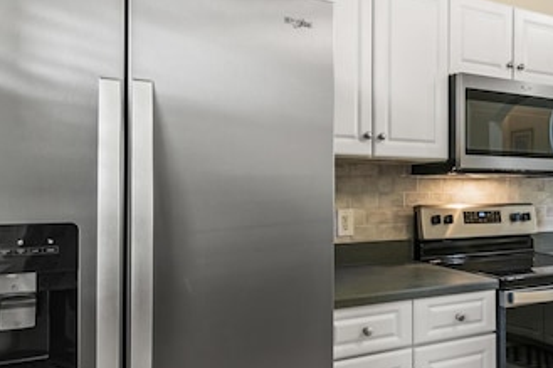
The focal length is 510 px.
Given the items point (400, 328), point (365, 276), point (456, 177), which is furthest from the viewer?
point (456, 177)

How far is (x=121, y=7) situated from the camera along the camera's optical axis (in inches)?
47.1

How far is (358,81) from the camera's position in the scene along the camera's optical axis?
6.51ft

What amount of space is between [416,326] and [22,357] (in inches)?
45.2

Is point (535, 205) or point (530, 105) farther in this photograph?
point (535, 205)

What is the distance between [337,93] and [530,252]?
145cm

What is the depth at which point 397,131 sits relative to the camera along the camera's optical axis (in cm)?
204

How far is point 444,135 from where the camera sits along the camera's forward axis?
6.92 ft

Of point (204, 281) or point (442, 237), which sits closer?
point (204, 281)

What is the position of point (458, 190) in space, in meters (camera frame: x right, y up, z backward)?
(0.94, -0.03, -2.51)

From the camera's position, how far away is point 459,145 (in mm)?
2062

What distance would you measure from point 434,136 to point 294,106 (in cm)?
97

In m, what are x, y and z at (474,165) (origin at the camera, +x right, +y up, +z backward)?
(0.85, 0.08, -2.07)

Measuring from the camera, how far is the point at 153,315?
1.19m

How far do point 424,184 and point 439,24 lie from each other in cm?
76

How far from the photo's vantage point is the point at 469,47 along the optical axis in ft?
7.16

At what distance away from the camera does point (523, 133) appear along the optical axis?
7.19 feet

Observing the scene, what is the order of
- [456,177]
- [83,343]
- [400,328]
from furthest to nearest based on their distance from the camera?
[456,177] > [400,328] > [83,343]

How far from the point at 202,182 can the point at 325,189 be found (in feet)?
1.07

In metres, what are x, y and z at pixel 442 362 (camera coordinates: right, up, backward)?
(0.60, -0.64, -1.74)

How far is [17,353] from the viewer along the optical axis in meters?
1.15

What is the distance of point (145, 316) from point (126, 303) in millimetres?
48

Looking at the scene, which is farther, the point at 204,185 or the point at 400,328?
the point at 400,328
